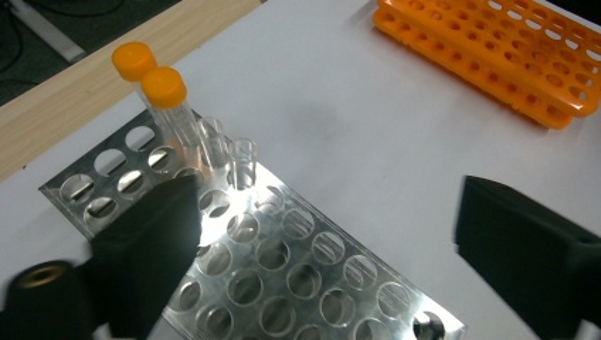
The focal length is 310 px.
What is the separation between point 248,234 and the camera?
18.3cm

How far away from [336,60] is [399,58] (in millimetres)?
75

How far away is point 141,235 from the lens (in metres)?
0.06

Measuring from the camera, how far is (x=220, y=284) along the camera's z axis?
0.558 ft

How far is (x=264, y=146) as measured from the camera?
29.3cm

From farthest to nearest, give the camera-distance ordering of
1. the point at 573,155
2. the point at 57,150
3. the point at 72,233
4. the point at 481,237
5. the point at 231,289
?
the point at 573,155
the point at 57,150
the point at 72,233
the point at 231,289
the point at 481,237

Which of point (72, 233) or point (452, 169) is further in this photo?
point (452, 169)

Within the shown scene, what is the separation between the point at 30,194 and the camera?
10.00 inches

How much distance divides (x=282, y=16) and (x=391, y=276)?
32.5cm

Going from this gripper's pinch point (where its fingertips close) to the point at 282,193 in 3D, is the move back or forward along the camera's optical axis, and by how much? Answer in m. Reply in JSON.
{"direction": "forward", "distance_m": 0.082}

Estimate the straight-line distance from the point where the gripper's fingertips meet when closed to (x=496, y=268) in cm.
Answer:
5.7

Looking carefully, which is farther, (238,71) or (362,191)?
(238,71)

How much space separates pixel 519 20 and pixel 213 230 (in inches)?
15.08

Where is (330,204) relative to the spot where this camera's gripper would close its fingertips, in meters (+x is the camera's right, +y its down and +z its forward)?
(0.017, 0.023, 0.160)

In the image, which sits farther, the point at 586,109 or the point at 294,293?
the point at 586,109

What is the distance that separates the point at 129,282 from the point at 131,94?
29.7cm

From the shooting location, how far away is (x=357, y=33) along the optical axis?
0.37 meters

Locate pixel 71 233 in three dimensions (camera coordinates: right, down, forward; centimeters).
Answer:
(-18.3, 5.0, 24.4)

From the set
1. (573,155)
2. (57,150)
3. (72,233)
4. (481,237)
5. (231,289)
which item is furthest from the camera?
(573,155)

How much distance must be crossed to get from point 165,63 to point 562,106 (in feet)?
1.37

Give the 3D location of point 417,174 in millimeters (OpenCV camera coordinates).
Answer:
(112, 5, 294)

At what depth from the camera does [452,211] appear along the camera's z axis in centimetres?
28.1

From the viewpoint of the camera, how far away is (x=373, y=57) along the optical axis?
35.5 centimetres

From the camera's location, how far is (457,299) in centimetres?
24.8

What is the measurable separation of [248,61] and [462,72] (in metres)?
0.23

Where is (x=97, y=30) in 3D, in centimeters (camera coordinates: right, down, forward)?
(-81.5, -56.0, 122.1)

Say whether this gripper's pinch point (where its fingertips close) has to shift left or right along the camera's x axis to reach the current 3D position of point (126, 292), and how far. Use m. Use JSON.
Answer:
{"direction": "left", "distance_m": 0.044}
